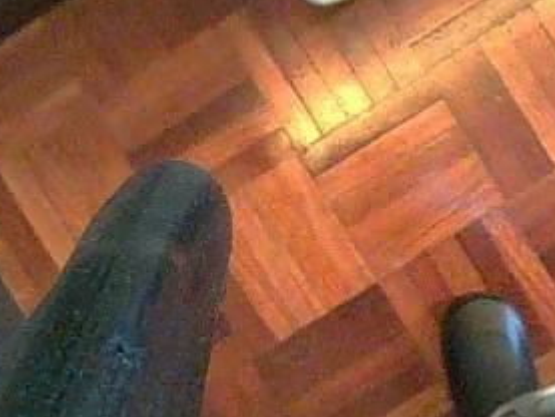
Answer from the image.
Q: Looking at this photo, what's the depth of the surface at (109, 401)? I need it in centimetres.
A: 6.4 centimetres
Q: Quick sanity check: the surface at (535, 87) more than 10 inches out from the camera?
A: Yes
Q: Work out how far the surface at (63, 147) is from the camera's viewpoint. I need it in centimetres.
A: 71.2 centimetres
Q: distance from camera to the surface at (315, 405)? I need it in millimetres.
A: 699 millimetres
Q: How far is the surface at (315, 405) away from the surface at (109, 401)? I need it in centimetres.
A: 65.4 centimetres
